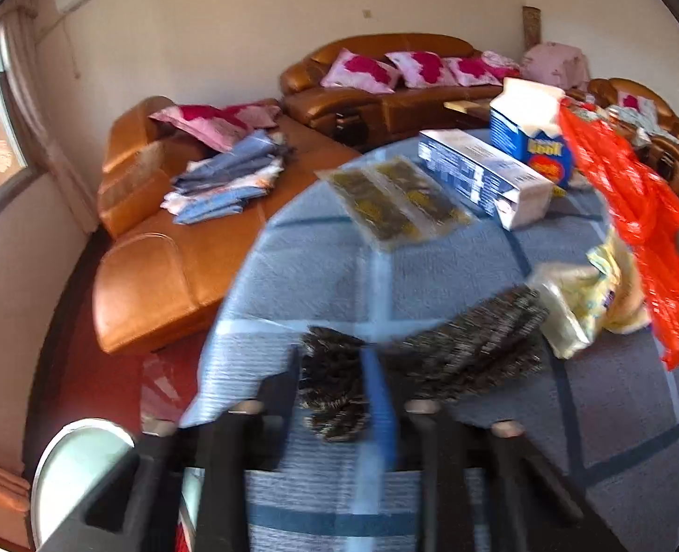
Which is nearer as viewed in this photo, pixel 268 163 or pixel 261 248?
pixel 261 248

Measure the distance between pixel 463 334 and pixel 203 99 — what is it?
2.448 m

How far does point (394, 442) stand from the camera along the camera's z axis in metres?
0.066

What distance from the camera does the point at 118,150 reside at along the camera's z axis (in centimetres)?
87.2

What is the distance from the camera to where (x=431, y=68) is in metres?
1.675

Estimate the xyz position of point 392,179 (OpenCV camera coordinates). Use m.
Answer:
(0.049, -0.088, 0.250)

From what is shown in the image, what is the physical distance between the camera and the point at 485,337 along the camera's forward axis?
0.107 meters

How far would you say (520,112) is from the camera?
0.179 m

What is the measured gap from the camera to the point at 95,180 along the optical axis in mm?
1626

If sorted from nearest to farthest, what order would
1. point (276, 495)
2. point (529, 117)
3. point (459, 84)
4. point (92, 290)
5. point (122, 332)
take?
1. point (276, 495)
2. point (529, 117)
3. point (122, 332)
4. point (92, 290)
5. point (459, 84)

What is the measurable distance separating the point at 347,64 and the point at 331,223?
1989mm

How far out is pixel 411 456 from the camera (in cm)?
6.2

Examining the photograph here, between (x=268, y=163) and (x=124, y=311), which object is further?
(x=268, y=163)

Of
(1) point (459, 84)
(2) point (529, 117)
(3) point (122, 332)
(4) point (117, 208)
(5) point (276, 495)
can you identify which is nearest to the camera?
(5) point (276, 495)

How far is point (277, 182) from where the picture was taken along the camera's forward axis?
30.08 inches

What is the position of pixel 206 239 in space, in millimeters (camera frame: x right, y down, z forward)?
(-339, -94, 677)

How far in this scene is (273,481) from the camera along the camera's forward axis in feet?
0.312

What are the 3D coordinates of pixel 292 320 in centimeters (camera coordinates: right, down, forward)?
(-2.6, 2.4, 15.7)

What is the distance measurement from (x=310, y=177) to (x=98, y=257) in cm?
187.2

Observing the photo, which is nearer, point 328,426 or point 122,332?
point 328,426

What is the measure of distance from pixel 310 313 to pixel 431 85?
7.105 feet

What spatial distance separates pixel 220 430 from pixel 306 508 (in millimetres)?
58

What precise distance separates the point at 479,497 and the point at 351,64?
2165 mm
